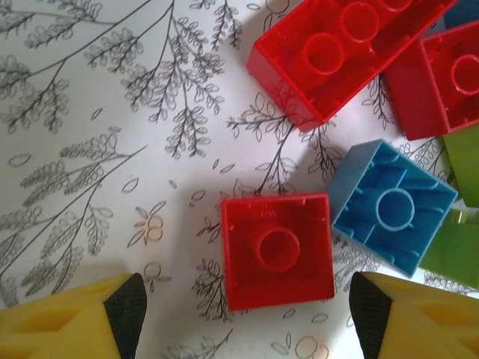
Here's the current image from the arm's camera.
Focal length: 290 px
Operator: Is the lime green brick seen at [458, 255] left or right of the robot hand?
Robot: right
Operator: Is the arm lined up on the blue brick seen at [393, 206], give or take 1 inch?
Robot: no
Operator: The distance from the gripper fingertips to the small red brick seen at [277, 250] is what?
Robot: 16 millimeters
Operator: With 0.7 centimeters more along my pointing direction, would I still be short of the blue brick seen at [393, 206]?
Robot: yes
